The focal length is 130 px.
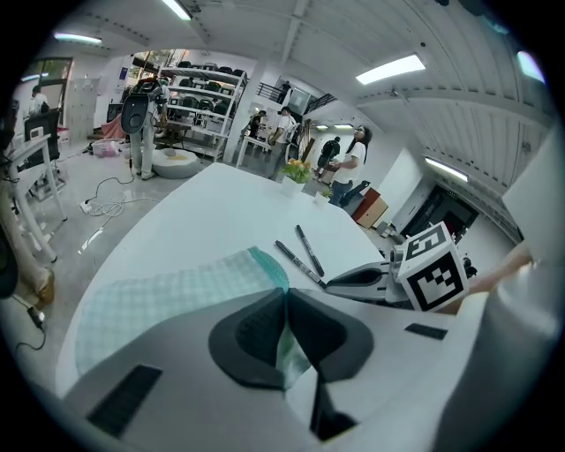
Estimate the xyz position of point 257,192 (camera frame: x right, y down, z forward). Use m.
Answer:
(-0.084, -0.107, 0.421)

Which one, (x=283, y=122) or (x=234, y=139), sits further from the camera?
(x=234, y=139)

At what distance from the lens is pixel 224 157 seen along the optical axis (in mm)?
2909

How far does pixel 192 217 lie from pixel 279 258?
182 millimetres

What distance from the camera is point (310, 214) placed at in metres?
0.457

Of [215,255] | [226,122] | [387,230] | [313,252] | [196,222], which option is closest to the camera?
[215,255]

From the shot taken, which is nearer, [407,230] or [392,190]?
[392,190]

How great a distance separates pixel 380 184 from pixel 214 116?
4063mm

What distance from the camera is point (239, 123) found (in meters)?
2.543

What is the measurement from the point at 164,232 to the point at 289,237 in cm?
24.1

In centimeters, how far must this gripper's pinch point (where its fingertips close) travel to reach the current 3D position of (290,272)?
11.6

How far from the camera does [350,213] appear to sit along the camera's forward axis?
3.341 m

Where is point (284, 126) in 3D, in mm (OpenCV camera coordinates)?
(29, -1793, 2080)

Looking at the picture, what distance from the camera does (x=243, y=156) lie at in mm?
2814

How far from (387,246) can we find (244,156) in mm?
4424

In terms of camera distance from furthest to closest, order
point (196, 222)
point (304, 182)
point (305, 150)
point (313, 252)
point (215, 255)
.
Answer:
1. point (305, 150)
2. point (304, 182)
3. point (313, 252)
4. point (196, 222)
5. point (215, 255)

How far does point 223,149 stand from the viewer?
284.7cm

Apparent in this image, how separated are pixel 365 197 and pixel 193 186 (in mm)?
3713

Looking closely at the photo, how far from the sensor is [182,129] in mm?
1886

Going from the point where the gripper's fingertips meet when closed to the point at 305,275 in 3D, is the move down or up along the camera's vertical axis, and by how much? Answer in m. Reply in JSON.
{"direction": "down", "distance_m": 0.037}

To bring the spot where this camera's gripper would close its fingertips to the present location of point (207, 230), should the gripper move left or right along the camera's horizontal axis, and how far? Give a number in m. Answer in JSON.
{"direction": "left", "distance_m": 0.141}

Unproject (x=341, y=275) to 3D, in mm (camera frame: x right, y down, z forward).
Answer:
(103, 89, 217)

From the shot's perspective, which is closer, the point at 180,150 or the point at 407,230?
the point at 180,150

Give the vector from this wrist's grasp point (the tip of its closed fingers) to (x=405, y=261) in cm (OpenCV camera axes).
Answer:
(14.6, -0.8, 1.9)

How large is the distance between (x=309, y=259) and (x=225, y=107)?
3208 millimetres

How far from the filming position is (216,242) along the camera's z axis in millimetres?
207

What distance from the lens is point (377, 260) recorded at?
40.4 centimetres
